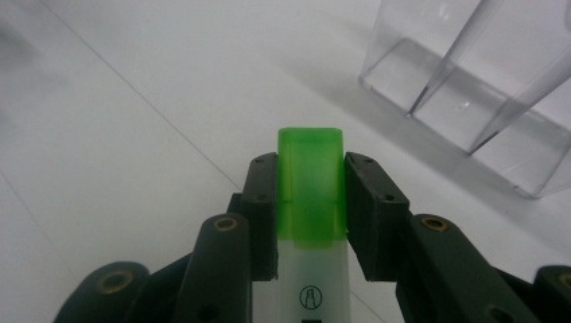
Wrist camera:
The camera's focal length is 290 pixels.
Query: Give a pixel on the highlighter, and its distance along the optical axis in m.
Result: x=313, y=222, 0.09 m
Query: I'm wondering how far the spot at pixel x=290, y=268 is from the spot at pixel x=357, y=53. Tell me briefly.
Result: roughly 0.18 m
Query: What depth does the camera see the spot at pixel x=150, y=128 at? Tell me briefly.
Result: 0.19 m, roughly.
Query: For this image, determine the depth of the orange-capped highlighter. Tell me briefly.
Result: I can't see the orange-capped highlighter here.
